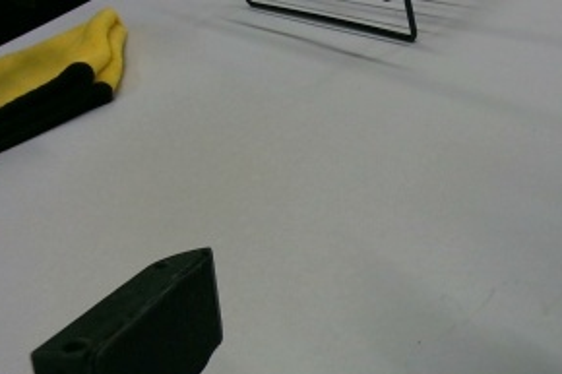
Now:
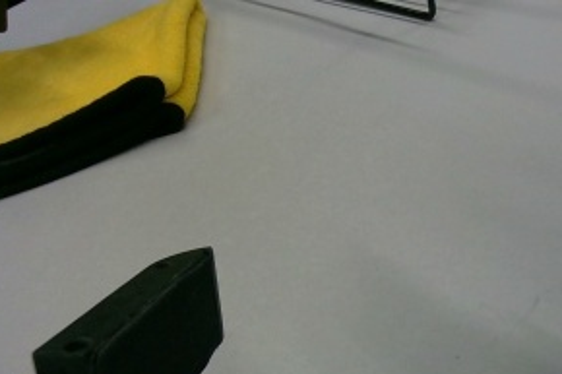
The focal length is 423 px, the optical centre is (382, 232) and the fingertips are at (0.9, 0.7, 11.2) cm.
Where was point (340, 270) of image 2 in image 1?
[320, 268]
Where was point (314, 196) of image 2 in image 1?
[299, 201]
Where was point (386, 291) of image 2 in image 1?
[363, 287]
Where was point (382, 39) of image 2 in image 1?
[368, 59]
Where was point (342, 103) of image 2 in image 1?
[328, 117]
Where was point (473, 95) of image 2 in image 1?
[449, 110]
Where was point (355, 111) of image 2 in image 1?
[340, 124]
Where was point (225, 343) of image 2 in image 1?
[224, 344]
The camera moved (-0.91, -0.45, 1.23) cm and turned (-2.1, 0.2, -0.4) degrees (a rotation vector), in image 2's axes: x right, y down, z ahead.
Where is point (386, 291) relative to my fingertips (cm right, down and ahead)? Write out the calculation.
Same point in image 1: (363, 287)
Lens distortion: small
Corrected for the turn = (363, 287) rotated by (2.1, -0.2, 0.4) degrees = (361, 271)
Parallax in x = 361 - 386 = -25 px
Pixels from centre = 361 - 382 = -21 px
Depth = (focal length * move right - pixels from centre * move ahead) / parallax = (423 * (-0.91) - (-21) * 1.23) / (-25) = (-384.93 - (-25.83)) / (-25) = -359.1 / (-25) = 14.4 cm
Right of the camera = (x - centre x) * depth / focal length = (386 - 382) * 14.4 / 423 = 0.1 cm
Down from the camera = (y - centre y) * depth / focal length = (291 - 232) * 14.4 / 423 = 2.0 cm
From the fingertips = (right, down, depth) - fingertips = (0.1, 2.0, 14.4) - (0.9, 0.7, 11.2) = (-0.8, 1.3, 3.2) cm
Between the fingers? no
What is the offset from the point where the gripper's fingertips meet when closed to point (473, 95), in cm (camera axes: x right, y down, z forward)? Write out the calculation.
Same point in image 1: (449, 110)
Lens distortion: small
Corrected for the turn = (449, 110) rotated by (2.1, -0.2, 0.4) degrees = (449, 94)
Parallax in x = 449 - 473 = -24 px
Pixels from centre = 449 - 382 = 67 px
Depth = (focal length * move right - pixels from centre * move ahead) / parallax = (423 * (-0.91) - 67 * 1.23) / (-24) = (-384.93 - 82.41) / (-24) = -467.34 / (-24) = 19.5 cm
Right of the camera = (x - centre x) * depth / focal length = (473 - 382) * 19.5 / 423 = 4.2 cm
Down from the camera = (y - centre y) * depth / focal length = (95 - 232) * 19.5 / 423 = -6.3 cm
From the fingertips = (right, down, depth) - fingertips = (4.2, -6.3, 19.5) - (0.9, 0.7, 11.2) = (3.3, -7.0, 8.3) cm
Between the fingers? no
